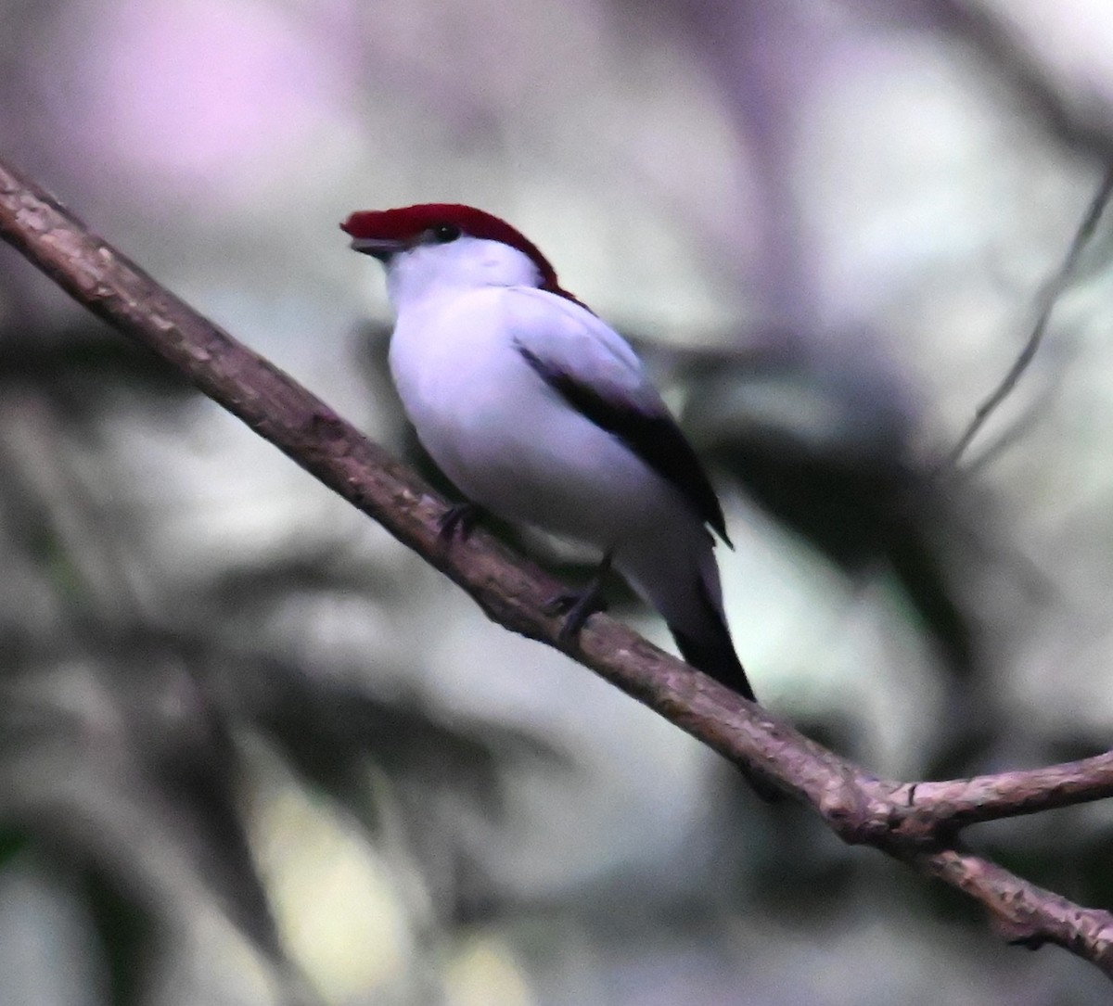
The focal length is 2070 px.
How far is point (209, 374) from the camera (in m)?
0.369
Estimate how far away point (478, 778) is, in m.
0.450
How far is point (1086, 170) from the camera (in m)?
0.578
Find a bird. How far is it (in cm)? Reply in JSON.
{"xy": [547, 416], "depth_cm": 39.5}
